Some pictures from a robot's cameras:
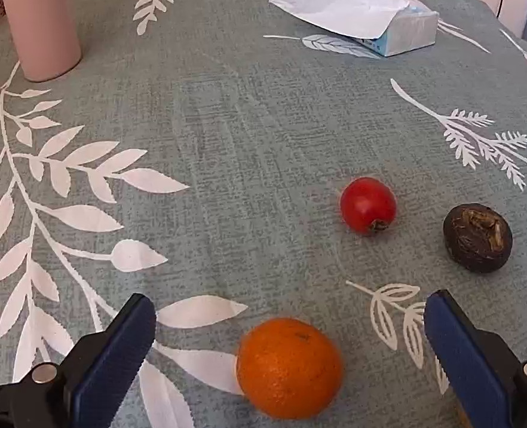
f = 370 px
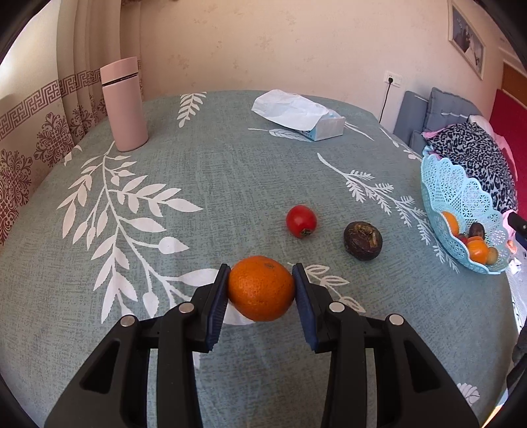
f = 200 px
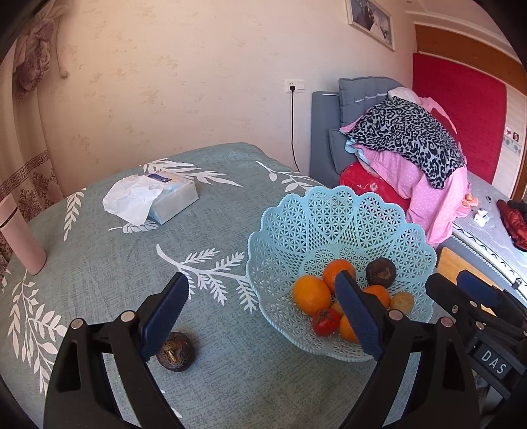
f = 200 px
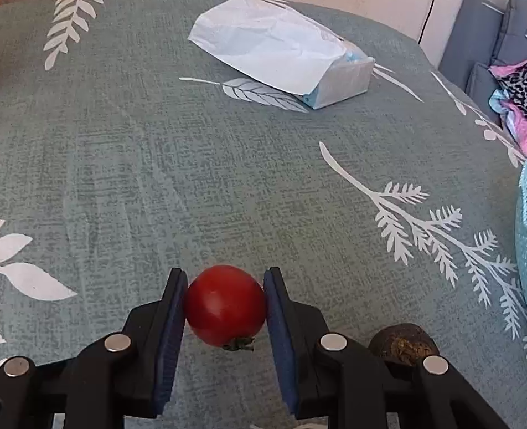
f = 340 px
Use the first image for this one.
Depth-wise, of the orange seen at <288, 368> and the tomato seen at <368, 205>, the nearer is the orange.
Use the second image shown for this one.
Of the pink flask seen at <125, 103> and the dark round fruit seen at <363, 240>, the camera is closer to the dark round fruit.
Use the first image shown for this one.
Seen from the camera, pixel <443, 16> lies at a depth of 16 in.
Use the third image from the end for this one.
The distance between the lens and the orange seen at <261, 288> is 4 in.
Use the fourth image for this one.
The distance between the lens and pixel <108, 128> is 8 in.
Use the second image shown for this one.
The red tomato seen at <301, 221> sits 7 in from the camera.
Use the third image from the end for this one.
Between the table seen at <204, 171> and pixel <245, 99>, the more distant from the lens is pixel <245, 99>.
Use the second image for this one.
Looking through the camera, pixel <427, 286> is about 6 in away.
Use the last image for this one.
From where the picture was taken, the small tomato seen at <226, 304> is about 4 in away.
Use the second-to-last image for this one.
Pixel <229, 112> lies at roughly 41 in from the camera.
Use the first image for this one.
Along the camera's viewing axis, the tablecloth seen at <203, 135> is 9 in out.
